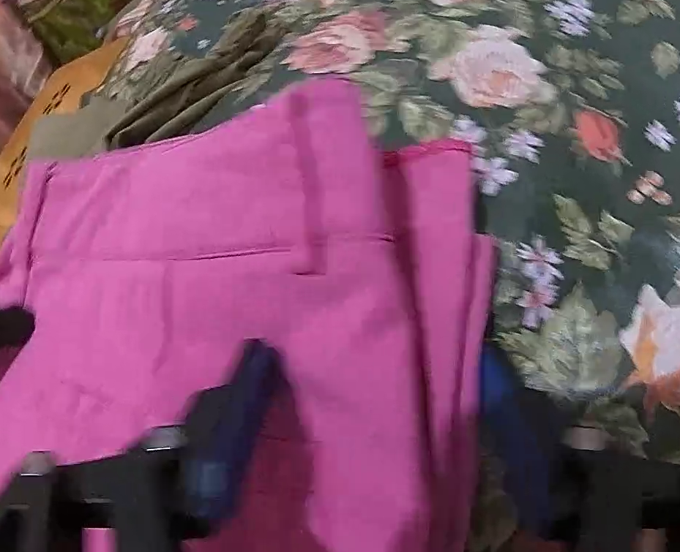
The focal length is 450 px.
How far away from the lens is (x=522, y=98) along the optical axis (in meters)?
0.147

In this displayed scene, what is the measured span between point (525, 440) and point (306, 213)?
3.17 inches

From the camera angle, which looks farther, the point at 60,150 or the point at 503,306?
the point at 60,150

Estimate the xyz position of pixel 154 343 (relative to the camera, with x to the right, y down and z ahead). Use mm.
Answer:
(-59, 22, 135)

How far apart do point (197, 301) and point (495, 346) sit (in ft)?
0.282

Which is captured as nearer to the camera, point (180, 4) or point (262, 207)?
point (262, 207)

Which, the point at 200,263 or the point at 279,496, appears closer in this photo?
the point at 279,496

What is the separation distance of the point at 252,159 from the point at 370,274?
53 mm

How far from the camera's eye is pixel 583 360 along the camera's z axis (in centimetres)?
11.0

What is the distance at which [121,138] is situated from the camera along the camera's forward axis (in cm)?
18.8

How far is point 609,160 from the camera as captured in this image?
133 millimetres

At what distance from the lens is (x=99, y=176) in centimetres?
17.3

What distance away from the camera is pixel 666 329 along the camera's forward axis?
0.100 metres

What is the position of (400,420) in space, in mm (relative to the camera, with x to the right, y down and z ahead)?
(14, 34, 101)

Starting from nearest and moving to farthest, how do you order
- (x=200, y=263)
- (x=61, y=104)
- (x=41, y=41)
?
(x=200, y=263), (x=61, y=104), (x=41, y=41)

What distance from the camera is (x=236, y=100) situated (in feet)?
0.591

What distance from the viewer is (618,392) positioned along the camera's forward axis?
103 millimetres

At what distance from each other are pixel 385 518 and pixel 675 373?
83 millimetres

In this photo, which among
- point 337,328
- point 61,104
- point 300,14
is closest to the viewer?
point 337,328

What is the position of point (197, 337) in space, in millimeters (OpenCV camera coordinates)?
(-42, 18, 128)

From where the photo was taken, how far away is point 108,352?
5.66 inches

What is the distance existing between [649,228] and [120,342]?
0.579 ft

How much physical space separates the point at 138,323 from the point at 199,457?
78 millimetres
